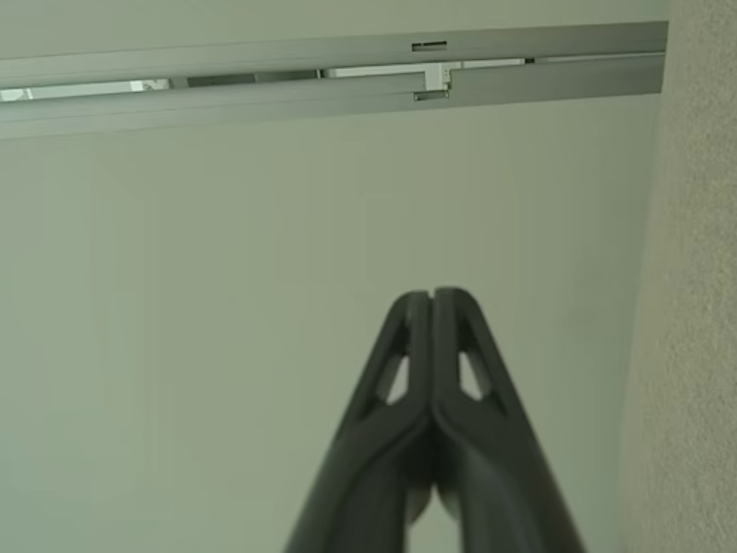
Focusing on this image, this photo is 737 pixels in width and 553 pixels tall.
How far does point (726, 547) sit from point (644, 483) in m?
0.106

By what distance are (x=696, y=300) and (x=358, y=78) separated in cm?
42.1

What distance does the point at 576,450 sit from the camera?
851 millimetres

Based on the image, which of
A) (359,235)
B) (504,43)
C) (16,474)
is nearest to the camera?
(504,43)

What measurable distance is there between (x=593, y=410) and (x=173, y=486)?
1.687ft

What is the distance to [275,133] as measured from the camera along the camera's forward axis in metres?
0.662

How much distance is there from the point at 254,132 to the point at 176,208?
11.3 centimetres

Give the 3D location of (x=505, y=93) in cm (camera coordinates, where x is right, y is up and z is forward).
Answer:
(12.7, 16.8, 63.7)

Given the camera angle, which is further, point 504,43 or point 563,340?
point 563,340

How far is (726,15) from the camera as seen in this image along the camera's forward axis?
25.5 cm

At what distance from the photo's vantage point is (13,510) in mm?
906

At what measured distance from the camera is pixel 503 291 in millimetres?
741

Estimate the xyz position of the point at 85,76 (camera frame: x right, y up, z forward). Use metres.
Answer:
(-0.253, 0.180, 0.639)

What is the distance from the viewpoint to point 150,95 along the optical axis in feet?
2.125

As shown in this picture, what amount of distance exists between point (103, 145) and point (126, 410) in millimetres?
318

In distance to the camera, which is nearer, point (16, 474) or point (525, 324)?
point (525, 324)

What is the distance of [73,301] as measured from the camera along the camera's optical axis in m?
0.756

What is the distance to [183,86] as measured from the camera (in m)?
0.650

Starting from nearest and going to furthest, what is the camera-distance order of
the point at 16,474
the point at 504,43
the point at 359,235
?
1. the point at 504,43
2. the point at 359,235
3. the point at 16,474

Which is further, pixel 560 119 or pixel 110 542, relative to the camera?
pixel 110 542

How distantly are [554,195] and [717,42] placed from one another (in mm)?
425

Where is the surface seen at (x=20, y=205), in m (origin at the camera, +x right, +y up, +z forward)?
(-0.338, 0.070, 0.703)

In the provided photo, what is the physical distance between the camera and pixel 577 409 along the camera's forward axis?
0.818m
